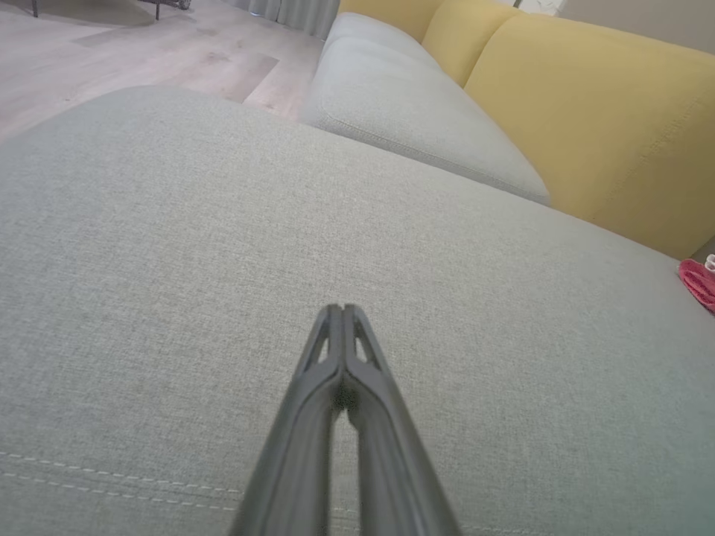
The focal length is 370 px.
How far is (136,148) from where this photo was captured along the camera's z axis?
0.307 meters

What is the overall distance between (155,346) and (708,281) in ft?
2.165

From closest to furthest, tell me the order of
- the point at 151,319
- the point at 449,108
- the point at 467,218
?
the point at 151,319
the point at 467,218
the point at 449,108

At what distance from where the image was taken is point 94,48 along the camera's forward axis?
133.6 centimetres

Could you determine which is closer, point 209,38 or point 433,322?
point 433,322

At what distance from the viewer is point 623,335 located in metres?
0.346

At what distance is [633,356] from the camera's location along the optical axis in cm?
33.0

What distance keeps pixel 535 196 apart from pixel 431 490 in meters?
0.856

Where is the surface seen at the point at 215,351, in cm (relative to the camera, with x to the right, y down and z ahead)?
(-7.9, 4.6, 20.1)

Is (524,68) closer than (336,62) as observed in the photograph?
No

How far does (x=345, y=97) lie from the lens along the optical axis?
2.427 feet

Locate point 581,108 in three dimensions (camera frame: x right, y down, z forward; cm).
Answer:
(51.8, -37.1, 84.9)

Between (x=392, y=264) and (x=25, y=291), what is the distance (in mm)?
238

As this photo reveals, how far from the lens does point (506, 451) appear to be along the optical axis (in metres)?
0.231

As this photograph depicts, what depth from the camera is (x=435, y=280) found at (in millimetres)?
304

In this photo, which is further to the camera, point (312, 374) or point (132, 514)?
point (132, 514)

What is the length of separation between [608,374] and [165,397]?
32.5 cm

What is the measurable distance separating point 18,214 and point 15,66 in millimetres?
1361

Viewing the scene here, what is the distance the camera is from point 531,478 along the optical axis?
8.95 inches

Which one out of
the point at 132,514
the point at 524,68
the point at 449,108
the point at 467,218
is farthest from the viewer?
the point at 524,68

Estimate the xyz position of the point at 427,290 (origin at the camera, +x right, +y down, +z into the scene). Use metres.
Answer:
(0.055, 0.018, 0.291)

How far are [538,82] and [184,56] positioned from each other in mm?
1511

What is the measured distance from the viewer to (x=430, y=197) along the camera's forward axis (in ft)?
1.357
